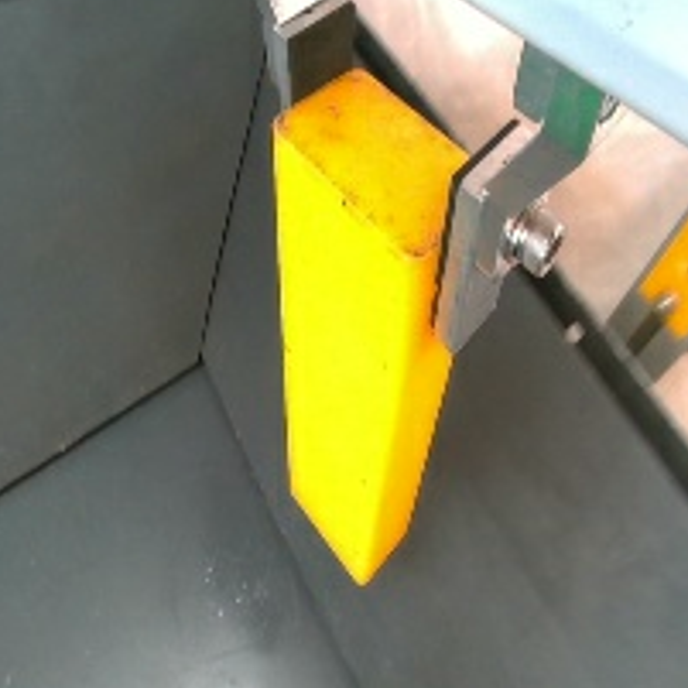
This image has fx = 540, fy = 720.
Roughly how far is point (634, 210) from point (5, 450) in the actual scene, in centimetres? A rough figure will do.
Roughly 44 cm.
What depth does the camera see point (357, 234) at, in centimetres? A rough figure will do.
Roughly 13 cm.
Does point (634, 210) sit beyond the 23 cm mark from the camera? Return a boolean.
True
